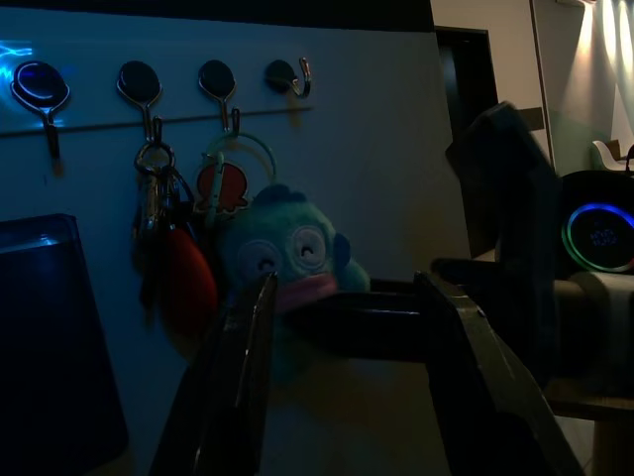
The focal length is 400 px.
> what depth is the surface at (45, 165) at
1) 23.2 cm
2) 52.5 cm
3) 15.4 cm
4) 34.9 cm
3
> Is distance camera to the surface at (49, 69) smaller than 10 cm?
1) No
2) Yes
1
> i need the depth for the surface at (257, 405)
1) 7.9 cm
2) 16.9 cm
1
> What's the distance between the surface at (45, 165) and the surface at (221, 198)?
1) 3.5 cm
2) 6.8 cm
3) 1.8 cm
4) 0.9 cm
2
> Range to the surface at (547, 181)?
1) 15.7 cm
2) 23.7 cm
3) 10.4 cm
1
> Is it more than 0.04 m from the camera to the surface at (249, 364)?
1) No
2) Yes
2
